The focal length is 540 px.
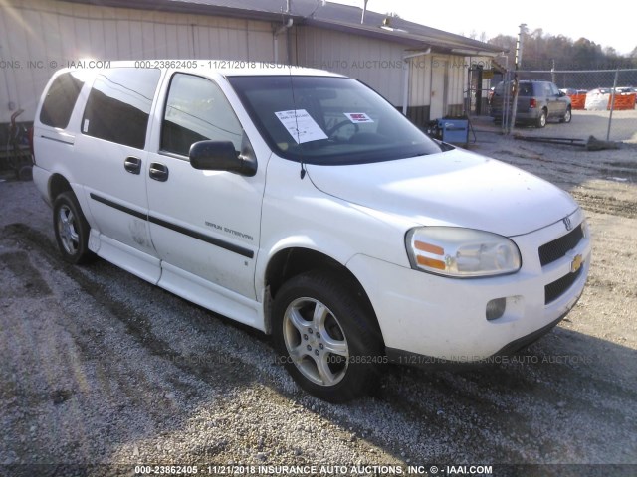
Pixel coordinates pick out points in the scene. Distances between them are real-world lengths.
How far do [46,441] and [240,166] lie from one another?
5.97ft

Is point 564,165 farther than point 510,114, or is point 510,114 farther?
point 510,114

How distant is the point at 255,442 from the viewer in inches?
111

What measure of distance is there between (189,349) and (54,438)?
1.10 metres

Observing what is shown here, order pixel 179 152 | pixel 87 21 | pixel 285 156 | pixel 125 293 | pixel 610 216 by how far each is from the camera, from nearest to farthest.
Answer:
1. pixel 285 156
2. pixel 179 152
3. pixel 125 293
4. pixel 610 216
5. pixel 87 21

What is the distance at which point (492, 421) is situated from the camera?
2984 mm

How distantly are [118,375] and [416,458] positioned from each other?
193 centimetres

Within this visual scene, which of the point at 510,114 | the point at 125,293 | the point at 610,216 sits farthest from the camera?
the point at 510,114

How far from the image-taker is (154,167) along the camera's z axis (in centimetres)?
389

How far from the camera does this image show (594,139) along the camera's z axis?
14555 mm

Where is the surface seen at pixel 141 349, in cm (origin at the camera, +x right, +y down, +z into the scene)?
(-124, 78, 378)

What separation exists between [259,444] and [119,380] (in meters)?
1.12

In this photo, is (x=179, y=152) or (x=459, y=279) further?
(x=179, y=152)

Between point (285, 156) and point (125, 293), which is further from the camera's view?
point (125, 293)

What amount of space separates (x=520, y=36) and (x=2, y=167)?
1758 centimetres

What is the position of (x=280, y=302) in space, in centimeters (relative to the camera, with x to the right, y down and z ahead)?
(-23, 38, 320)

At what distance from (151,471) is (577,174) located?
33.7 feet

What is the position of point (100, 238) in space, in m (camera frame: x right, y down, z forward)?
(-1.97, 0.00, 4.87)

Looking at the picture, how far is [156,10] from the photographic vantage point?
12500mm

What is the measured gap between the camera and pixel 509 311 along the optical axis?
2648 mm

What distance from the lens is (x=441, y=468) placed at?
2.65 meters

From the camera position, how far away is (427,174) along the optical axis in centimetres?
321

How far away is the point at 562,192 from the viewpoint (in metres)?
3.47
